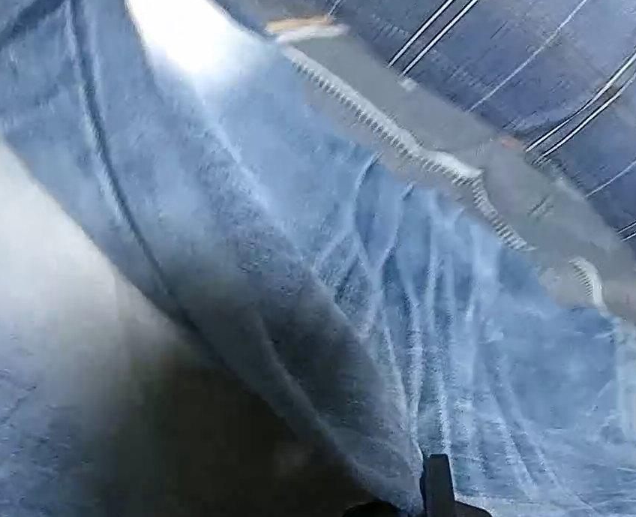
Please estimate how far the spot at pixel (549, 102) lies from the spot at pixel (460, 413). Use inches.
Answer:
12.5 inches
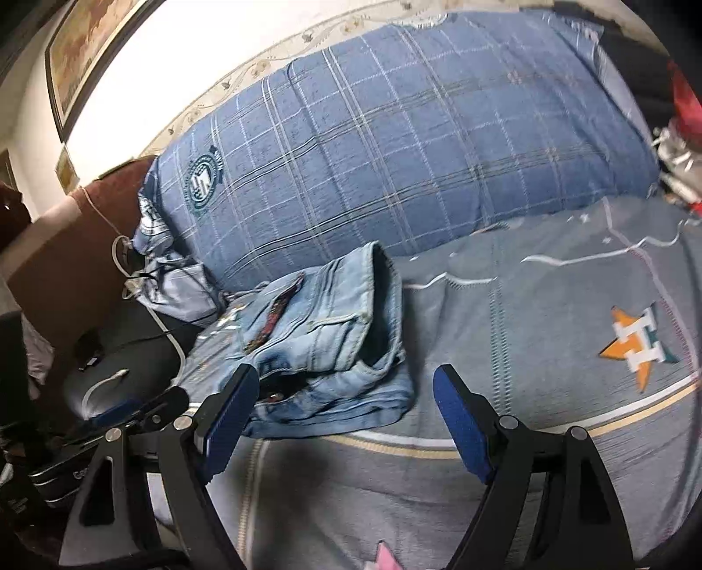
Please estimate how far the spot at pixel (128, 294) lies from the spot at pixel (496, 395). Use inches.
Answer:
29.9 inches
